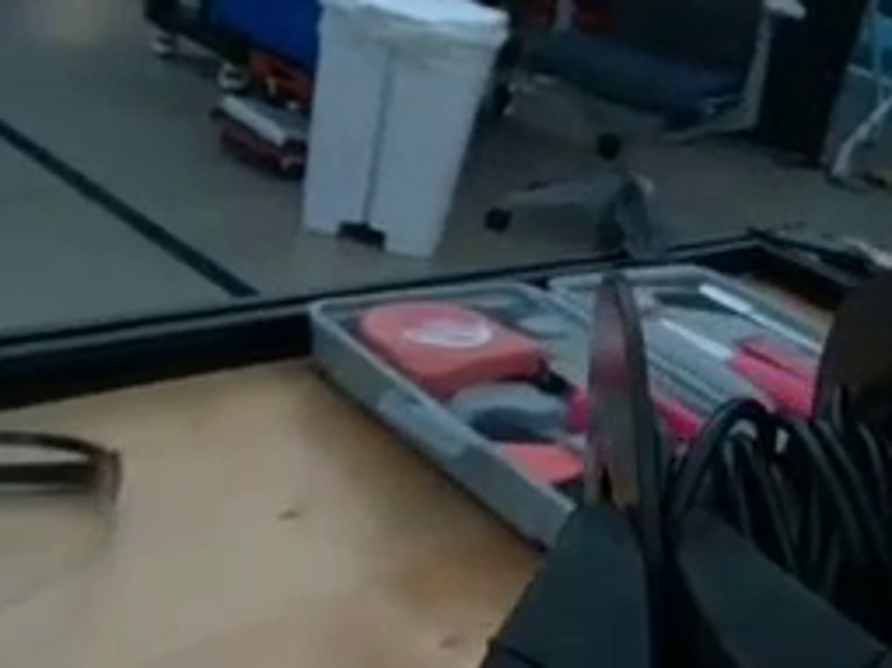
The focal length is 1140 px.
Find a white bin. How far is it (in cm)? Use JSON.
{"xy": [411, 40], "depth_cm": 255.7}
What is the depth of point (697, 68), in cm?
314.6
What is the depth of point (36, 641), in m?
0.272
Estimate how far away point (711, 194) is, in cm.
357.1
